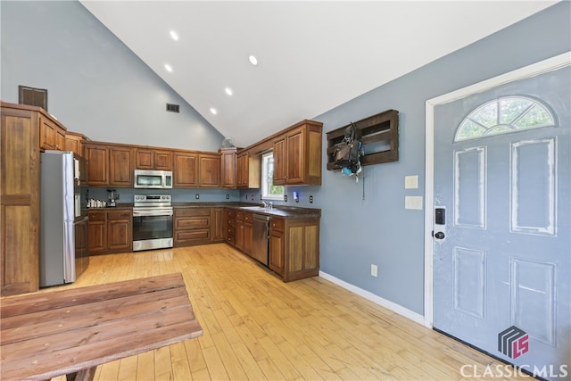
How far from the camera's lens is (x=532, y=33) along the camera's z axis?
1652 millimetres

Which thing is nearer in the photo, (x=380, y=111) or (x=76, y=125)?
(x=380, y=111)

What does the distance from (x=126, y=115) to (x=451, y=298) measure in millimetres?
6647

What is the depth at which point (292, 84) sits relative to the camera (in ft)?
11.4

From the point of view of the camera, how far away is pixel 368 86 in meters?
2.79

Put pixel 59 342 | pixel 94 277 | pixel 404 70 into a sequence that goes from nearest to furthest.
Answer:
pixel 59 342
pixel 404 70
pixel 94 277

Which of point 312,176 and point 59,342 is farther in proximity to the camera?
point 312,176

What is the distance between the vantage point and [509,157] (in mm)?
1745

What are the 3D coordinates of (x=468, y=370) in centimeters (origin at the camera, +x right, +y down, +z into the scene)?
(131, 129, 170)

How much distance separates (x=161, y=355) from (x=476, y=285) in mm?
2591

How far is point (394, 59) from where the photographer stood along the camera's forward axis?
7.82ft

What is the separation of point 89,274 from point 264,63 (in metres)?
4.12

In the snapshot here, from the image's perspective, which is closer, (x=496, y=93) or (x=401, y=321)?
(x=496, y=93)

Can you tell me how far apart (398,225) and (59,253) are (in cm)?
426

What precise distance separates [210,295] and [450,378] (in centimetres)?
241

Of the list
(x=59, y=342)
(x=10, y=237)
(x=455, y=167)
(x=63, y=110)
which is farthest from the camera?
(x=63, y=110)

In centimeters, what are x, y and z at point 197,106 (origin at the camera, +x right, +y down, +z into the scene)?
(-218, -208, 591)

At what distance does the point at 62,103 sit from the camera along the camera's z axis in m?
4.88

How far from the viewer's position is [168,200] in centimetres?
562

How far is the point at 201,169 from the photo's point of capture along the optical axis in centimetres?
595

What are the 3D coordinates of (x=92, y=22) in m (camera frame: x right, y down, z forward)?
(-4.12, -3.58, 5.09)

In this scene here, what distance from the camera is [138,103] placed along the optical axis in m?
5.56

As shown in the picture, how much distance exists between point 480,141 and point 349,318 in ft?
6.48
